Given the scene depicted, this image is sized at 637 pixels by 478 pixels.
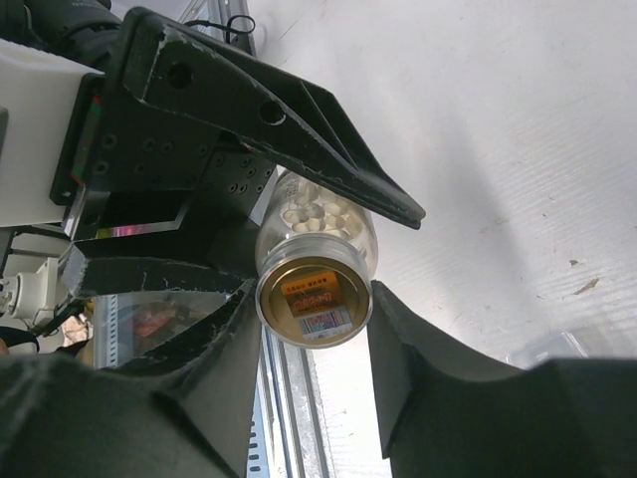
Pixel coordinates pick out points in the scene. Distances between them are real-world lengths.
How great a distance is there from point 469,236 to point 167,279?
0.217 meters

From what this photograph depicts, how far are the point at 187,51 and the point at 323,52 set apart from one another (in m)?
0.364

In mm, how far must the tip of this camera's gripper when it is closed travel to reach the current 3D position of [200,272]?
50

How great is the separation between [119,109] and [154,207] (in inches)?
2.16

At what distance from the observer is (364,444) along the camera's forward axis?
0.301 feet

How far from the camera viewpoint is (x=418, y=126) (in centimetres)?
33.2

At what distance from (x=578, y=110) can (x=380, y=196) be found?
18.7cm

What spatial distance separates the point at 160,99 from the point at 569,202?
0.811ft

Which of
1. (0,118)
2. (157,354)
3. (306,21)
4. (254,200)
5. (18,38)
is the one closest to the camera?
(157,354)

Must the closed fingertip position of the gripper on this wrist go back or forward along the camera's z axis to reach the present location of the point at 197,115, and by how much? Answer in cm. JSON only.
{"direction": "back", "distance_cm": 2.9}

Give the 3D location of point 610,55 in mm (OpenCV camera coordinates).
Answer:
(185, -119, 245)

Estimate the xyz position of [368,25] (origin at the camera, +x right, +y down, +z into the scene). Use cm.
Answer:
(5.0, -22.1, 39.3)

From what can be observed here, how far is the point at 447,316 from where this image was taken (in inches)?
11.35

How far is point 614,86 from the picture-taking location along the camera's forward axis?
0.241 m

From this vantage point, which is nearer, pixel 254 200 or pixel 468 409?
pixel 468 409

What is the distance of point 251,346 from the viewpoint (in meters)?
0.084

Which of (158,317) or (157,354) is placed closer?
(157,354)

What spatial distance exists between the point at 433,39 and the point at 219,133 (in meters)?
0.264

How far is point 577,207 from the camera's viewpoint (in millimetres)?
243

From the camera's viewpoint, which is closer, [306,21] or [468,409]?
[468,409]

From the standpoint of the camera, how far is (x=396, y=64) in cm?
36.0

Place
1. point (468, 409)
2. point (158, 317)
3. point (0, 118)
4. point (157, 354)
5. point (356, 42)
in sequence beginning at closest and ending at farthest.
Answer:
point (468, 409), point (157, 354), point (0, 118), point (356, 42), point (158, 317)

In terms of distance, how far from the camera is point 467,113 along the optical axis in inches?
11.97

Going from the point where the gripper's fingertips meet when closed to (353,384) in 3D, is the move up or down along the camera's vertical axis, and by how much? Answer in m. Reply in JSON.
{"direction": "down", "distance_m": 0.105}

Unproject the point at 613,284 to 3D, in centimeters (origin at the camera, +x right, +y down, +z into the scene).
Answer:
(17.2, 2.5, 22.4)

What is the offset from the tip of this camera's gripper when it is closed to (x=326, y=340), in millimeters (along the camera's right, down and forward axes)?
(4, 17, -14)

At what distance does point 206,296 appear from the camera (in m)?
0.528
